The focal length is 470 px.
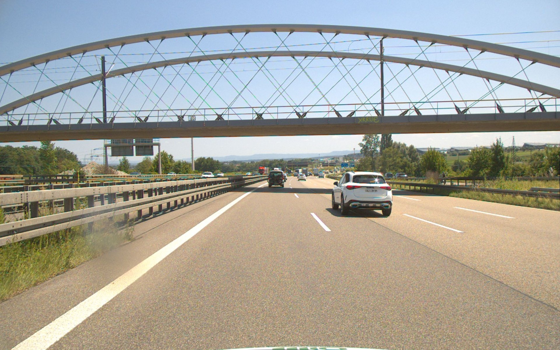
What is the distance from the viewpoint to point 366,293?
19.9 ft

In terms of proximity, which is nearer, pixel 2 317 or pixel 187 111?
pixel 2 317

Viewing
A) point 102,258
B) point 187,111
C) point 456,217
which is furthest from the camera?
point 187,111

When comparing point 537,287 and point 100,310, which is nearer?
point 100,310

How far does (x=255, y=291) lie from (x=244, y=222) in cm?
858

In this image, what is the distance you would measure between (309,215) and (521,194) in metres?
15.6

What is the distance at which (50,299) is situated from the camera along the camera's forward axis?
18.8ft

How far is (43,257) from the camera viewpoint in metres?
7.05

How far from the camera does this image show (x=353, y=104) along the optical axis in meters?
40.4

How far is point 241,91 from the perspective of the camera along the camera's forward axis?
141ft

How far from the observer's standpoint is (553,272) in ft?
24.9

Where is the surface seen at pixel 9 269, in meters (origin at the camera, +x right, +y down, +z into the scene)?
(-3.63, 1.23, 6.22)

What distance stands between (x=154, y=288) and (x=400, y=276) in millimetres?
3584

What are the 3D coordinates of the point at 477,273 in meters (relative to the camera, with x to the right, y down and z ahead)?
(3.04, 1.52, 7.44)

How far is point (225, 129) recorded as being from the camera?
43.6m

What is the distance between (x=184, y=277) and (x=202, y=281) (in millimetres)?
468

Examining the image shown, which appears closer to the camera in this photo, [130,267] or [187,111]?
[130,267]

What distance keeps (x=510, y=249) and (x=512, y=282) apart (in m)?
3.36

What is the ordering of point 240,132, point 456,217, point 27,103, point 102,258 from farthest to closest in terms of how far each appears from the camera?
1. point 27,103
2. point 240,132
3. point 456,217
4. point 102,258

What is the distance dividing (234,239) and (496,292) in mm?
6194

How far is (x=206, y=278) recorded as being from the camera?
22.5 feet

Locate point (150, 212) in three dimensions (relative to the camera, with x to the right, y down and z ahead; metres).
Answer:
(-4.67, 1.34, 16.40)

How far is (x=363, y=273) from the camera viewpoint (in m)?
7.25
